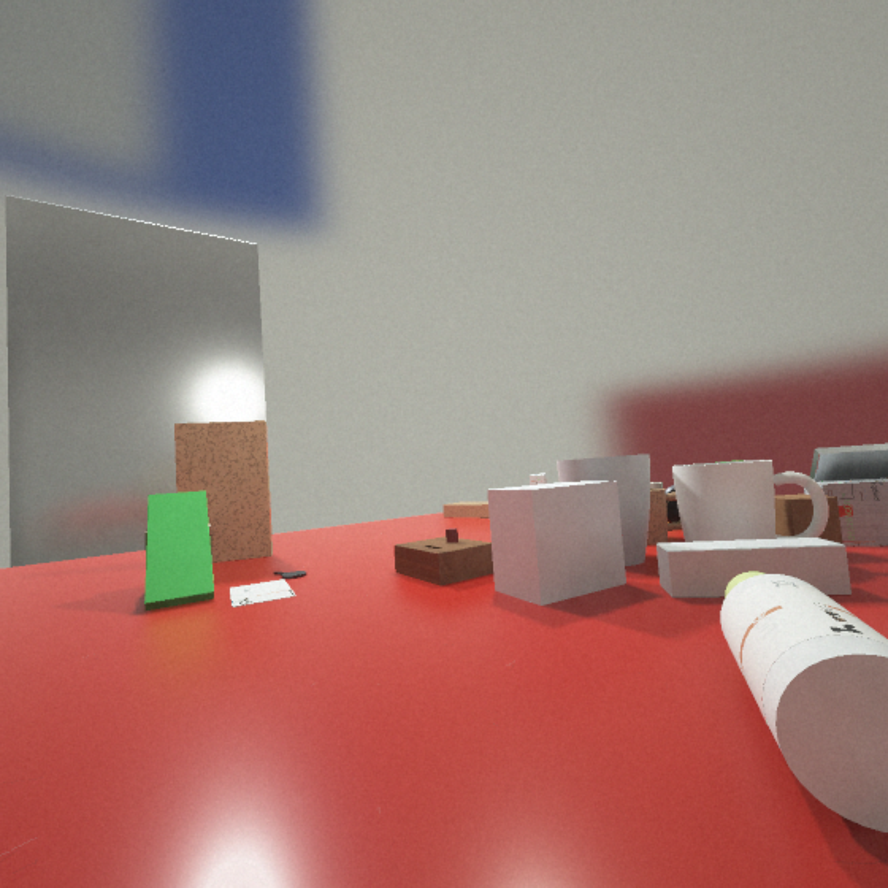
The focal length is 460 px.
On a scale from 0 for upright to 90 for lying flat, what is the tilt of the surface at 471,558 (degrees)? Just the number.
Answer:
0
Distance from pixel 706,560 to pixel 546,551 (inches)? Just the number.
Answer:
4.5
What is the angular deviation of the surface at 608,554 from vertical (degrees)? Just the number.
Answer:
0
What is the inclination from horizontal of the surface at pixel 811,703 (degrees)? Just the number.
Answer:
90
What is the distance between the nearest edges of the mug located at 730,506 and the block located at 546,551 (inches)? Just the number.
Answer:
3.2
